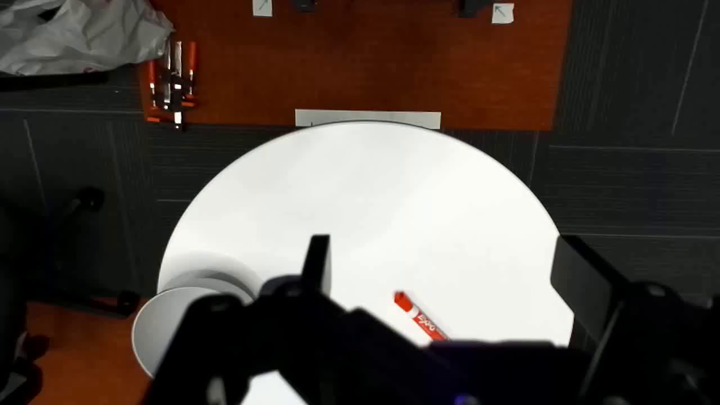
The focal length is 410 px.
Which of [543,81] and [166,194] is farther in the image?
[166,194]

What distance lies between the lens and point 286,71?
115.9cm

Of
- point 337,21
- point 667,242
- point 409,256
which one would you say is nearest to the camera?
point 409,256

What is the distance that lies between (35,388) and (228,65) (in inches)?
37.89

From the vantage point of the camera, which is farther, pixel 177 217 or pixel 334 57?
pixel 177 217

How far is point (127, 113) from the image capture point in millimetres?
1208

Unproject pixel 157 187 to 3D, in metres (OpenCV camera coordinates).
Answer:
(-0.641, -0.052, 1.282)

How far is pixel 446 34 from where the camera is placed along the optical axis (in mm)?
1136

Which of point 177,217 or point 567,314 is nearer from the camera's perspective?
point 567,314

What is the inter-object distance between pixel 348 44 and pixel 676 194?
1.115m

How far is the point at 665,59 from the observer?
117.2cm

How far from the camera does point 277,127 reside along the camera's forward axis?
4.022 ft

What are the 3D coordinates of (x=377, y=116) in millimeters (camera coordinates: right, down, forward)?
(41, -256, 1205)

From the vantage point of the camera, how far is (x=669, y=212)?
131.7 centimetres

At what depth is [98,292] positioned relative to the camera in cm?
140.1

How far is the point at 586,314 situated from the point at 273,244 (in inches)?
18.39

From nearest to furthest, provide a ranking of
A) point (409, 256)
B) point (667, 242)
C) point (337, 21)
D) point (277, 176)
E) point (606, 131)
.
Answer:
point (277, 176) < point (409, 256) < point (337, 21) < point (606, 131) < point (667, 242)

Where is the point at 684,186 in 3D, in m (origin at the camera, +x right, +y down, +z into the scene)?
(1.002, -0.056, 1.290)

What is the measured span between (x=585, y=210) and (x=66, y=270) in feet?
5.602

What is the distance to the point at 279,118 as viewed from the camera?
3.943 feet

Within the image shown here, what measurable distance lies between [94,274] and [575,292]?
1585 mm

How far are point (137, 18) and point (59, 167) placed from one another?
573mm

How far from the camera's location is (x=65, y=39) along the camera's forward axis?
869 mm
